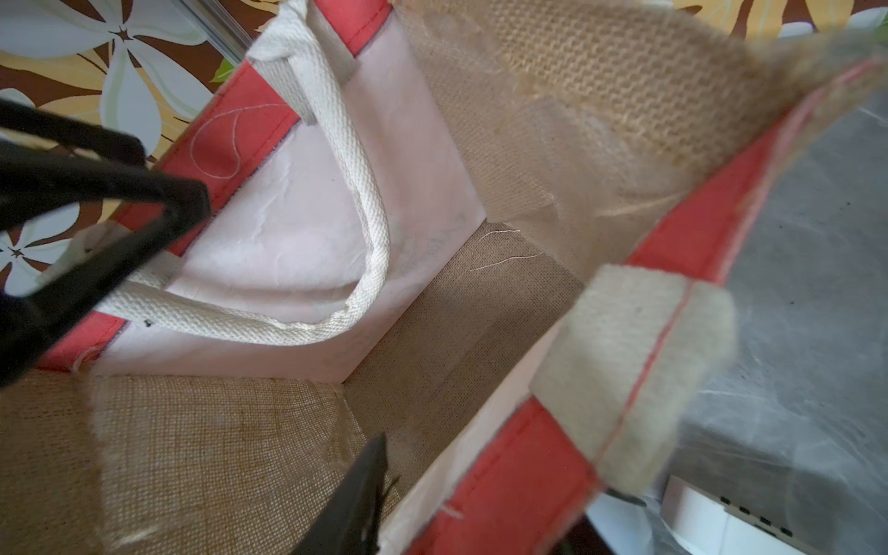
The bag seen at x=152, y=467 lies at roughly 16.9 cm from the camera.
The left/right displacement of the bag relative to the tool tip is 15.8 cm to the left.
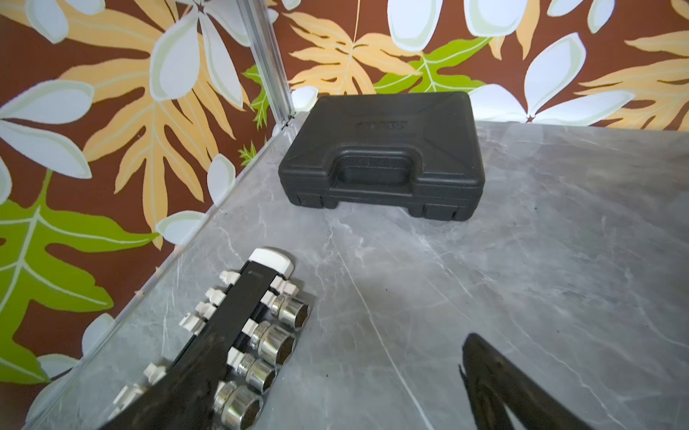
The black case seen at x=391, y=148 lies at roughly 28.3 cm from the camera.
The left/right displacement of the black case relative to the tool tip is 5.7 cm to the right.
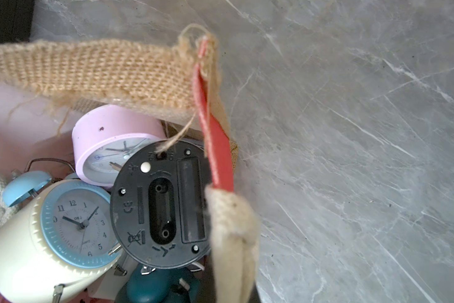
The pale strap seen at x=238, y=271 lies at roughly 7.8 cm from the camera.
The left/right displacement of the pale strap seen at x=238, y=271 relative to the tool tip is 0.7 cm to the right.
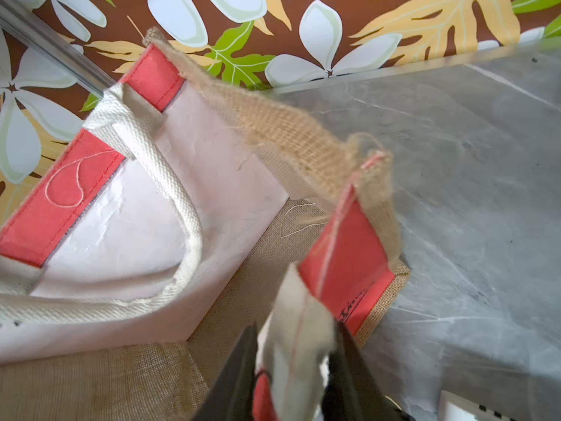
The bag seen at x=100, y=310 lies at roughly 18.6 cm from the camera.
The left/right displacement of the bag relative to the tool tip is 13.9 cm to the left.
